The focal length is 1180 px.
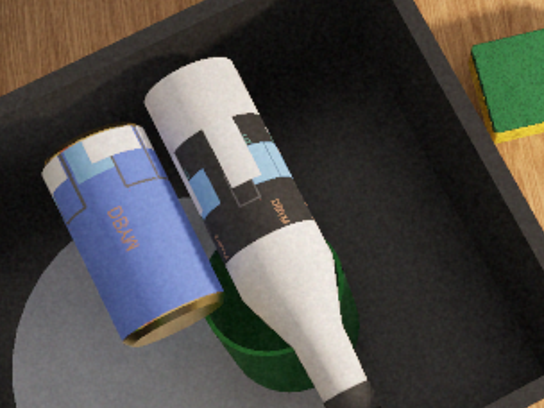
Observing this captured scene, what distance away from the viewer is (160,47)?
0.72 metres

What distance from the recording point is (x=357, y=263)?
2.754 ft

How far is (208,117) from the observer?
0.71m

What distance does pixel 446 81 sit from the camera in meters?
0.69

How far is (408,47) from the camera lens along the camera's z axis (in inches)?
28.57

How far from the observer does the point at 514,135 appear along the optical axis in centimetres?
84.0

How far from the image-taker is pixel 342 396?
0.68 m

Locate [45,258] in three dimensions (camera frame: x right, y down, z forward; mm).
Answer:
(-160, 39, 860)

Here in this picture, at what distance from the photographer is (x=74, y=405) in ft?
2.71

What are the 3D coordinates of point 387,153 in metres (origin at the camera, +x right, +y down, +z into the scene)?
(0.084, -0.037, 0.856)

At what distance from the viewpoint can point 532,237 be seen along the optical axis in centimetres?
66.5
